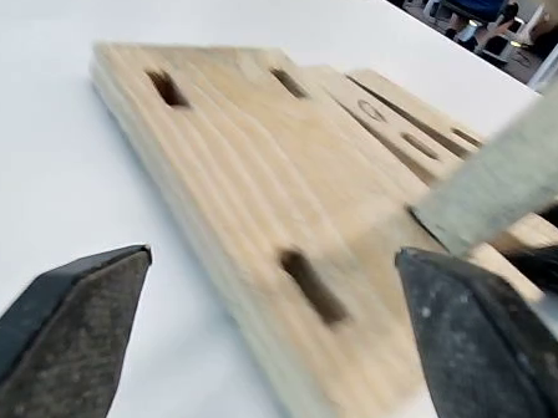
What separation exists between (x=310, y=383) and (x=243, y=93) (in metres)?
0.167

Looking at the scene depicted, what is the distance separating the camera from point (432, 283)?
0.079m

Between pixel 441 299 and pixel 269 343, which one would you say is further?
pixel 269 343

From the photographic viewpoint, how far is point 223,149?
173 mm

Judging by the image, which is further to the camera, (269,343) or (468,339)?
(269,343)

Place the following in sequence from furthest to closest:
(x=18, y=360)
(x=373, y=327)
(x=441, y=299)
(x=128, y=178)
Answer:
1. (x=128, y=178)
2. (x=373, y=327)
3. (x=441, y=299)
4. (x=18, y=360)

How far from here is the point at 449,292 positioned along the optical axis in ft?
0.240

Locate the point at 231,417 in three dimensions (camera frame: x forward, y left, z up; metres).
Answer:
(0.126, 0.016, -0.071)

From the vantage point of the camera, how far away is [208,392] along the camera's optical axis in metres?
0.129

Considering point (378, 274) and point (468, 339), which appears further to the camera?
point (378, 274)

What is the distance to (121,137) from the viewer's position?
0.654ft

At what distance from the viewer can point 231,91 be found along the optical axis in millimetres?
222

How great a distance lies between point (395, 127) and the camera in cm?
27.5

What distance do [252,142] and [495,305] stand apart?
0.141 metres

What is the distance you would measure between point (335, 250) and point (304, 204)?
0.089 feet

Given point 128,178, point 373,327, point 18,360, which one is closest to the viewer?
point 18,360

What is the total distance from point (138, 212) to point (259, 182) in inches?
2.26

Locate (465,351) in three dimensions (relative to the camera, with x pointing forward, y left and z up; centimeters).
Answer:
(6.8, -3.3, -2.5)

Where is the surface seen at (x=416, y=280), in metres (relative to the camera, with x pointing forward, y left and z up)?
(0.086, -0.031, -0.016)

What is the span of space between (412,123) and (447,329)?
9.58 inches

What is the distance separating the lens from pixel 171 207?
6.76 inches

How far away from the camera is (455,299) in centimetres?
7.1

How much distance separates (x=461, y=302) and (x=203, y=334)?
9.9 cm
